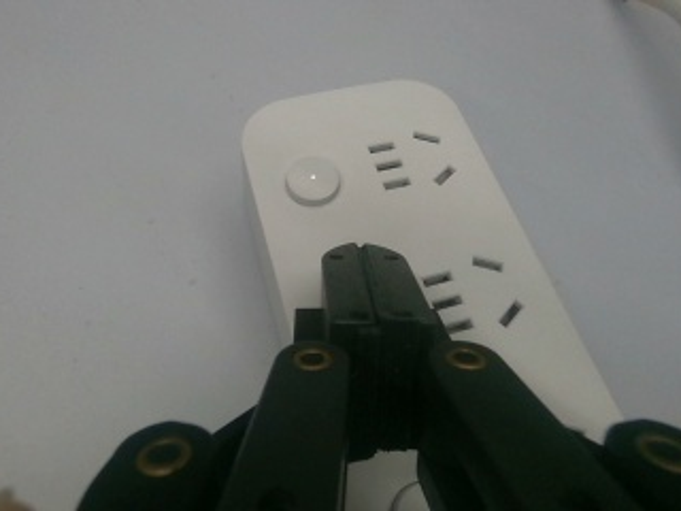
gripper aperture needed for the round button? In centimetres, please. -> 1.5 centimeters
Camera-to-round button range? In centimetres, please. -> 13.3 centimeters
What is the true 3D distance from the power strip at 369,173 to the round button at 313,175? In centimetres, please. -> 1.7 centimeters
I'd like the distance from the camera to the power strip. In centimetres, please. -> 13.8 centimeters
